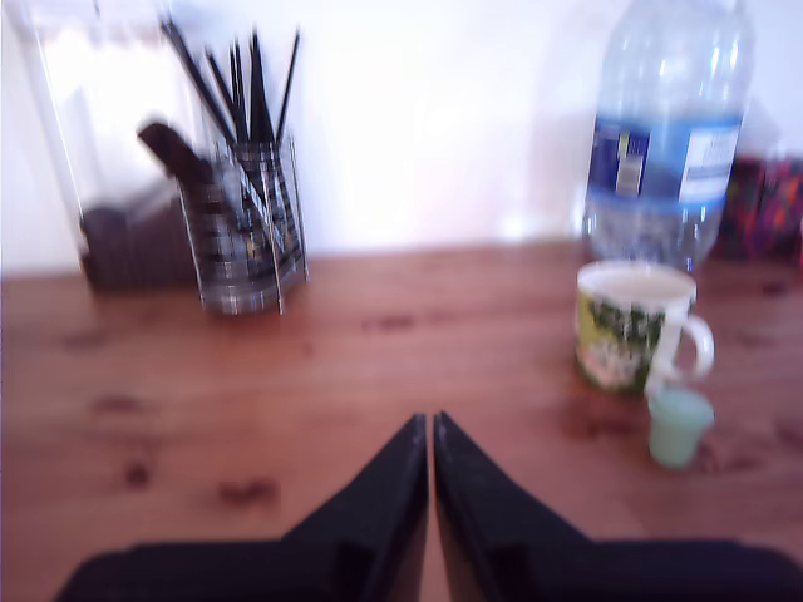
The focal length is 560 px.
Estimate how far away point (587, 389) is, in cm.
43.9
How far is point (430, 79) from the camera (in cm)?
66.4
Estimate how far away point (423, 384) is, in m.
0.446
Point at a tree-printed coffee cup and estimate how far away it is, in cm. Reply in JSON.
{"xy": [634, 304], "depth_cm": 39.5}
